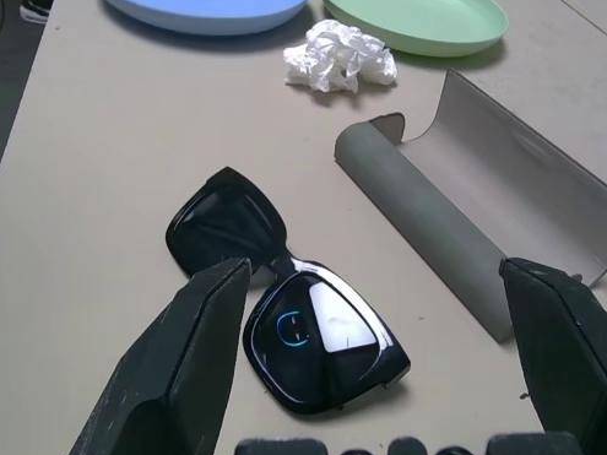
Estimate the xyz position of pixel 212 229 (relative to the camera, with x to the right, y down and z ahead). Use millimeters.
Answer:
(-43, 1, 234)

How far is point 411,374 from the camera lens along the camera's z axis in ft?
0.677

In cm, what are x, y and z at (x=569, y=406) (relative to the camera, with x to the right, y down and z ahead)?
(4.8, 3.3, 8.4)

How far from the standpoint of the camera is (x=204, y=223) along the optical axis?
236mm

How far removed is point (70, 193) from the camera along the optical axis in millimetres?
251

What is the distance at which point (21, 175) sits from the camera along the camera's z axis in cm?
25.3

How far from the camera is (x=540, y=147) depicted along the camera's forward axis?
0.267 meters

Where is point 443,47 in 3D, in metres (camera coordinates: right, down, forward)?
(0.120, -0.154, 0.406)

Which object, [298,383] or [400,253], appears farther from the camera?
[400,253]

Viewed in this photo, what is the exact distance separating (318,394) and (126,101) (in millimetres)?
227

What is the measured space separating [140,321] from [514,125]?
0.229 metres

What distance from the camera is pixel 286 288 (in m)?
0.212

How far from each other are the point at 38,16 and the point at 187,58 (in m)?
2.039

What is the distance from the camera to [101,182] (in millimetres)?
260

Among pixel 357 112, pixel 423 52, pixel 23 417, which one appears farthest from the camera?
pixel 423 52

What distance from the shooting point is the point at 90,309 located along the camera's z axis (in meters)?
0.205

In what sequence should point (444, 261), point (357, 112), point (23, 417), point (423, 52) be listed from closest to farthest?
point (23, 417)
point (444, 261)
point (357, 112)
point (423, 52)

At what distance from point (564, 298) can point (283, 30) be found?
385mm

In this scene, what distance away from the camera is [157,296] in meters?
0.215

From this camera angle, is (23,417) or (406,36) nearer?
(23,417)

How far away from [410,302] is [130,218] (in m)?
0.145

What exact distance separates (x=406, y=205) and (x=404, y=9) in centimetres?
31.0

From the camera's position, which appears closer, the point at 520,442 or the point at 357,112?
the point at 520,442
